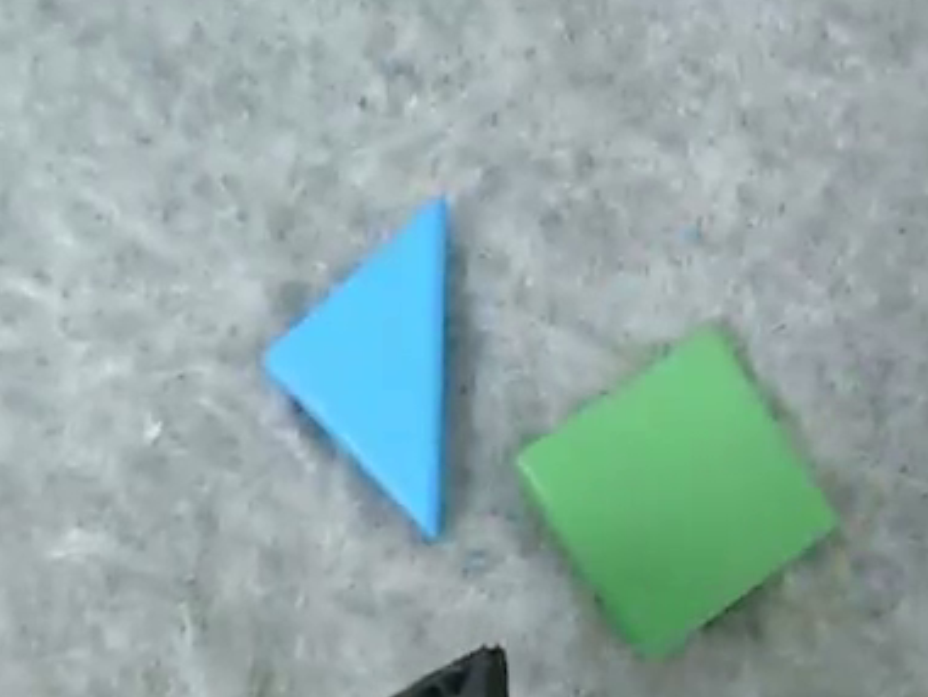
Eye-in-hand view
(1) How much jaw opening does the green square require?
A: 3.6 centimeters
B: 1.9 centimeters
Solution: A
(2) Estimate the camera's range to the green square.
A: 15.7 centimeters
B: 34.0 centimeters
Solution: A
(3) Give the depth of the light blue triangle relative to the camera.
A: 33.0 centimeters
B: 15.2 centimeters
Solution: B
